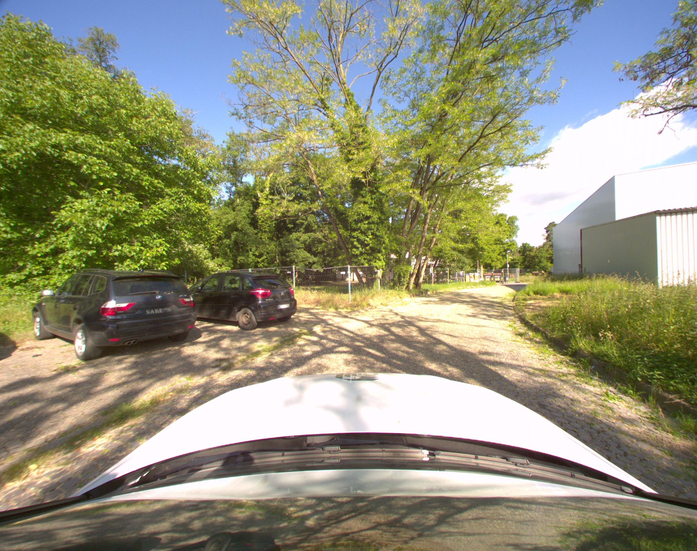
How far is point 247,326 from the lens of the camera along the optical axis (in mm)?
7439

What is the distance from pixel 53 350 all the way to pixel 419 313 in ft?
33.3

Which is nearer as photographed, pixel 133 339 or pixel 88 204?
pixel 133 339

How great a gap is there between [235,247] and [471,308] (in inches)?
1128

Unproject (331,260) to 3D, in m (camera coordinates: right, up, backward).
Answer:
(-2.66, 1.65, -31.59)

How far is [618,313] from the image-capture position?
485 centimetres

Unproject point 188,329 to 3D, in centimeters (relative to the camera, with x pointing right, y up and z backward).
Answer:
(-359, -119, -567)

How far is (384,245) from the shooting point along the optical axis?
15364mm

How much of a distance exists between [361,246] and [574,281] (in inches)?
549

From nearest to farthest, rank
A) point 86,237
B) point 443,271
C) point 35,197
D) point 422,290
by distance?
point 86,237, point 35,197, point 422,290, point 443,271

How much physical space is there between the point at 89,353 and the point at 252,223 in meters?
33.5

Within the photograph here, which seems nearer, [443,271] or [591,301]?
[591,301]

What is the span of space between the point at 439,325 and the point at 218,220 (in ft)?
83.2

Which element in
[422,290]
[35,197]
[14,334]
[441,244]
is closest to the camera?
[14,334]

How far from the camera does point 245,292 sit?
24.8 ft

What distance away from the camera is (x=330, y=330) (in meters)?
7.49

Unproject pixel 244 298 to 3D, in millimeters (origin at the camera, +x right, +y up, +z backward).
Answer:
(-3136, -694, -7486)

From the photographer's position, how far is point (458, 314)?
998cm

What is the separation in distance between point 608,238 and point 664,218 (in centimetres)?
713

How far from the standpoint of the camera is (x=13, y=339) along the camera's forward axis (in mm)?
5952

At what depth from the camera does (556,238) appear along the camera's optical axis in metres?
76.7

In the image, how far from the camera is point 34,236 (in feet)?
34.4

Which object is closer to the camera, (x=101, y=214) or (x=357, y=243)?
(x=101, y=214)
